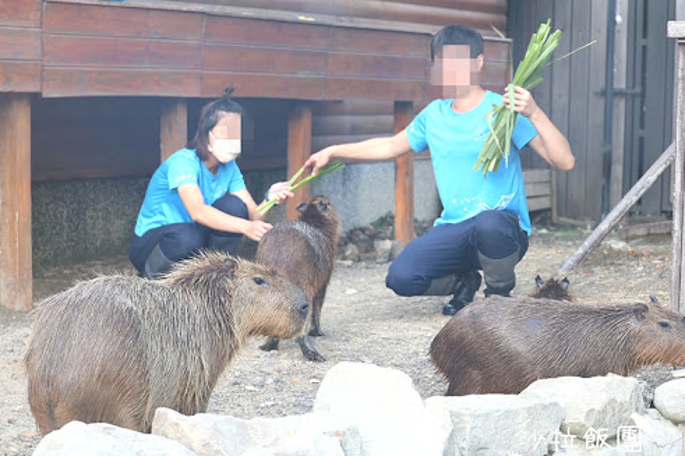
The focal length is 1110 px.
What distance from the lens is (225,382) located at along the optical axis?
470cm

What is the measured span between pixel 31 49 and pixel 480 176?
2.40 meters

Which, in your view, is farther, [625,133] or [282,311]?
[625,133]

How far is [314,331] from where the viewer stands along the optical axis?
5.62 metres

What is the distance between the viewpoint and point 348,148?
5.84m

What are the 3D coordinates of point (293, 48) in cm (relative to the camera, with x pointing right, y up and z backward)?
(-32, 119, -733)

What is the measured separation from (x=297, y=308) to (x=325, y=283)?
1.52m

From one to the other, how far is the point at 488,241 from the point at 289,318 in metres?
1.91

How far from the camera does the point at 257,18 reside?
7.01m

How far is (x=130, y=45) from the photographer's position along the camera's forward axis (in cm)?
617

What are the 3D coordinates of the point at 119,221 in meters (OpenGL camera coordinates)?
(-1.59, 0.05, -7.87)

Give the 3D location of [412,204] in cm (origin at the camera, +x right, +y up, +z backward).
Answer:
(54, 18, -871)

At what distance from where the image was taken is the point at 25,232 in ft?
19.3

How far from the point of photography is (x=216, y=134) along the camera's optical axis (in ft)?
17.7

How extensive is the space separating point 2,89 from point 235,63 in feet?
5.59

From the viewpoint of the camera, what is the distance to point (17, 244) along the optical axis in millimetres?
5845

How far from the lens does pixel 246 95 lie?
7033 millimetres

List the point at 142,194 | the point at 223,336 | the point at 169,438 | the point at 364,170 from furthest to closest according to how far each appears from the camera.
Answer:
the point at 364,170 → the point at 142,194 → the point at 223,336 → the point at 169,438

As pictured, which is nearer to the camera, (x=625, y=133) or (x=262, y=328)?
(x=262, y=328)

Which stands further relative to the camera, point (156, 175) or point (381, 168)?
point (381, 168)

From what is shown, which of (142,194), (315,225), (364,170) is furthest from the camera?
(364,170)

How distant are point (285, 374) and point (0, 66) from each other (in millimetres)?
2171

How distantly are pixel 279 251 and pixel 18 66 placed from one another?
168cm
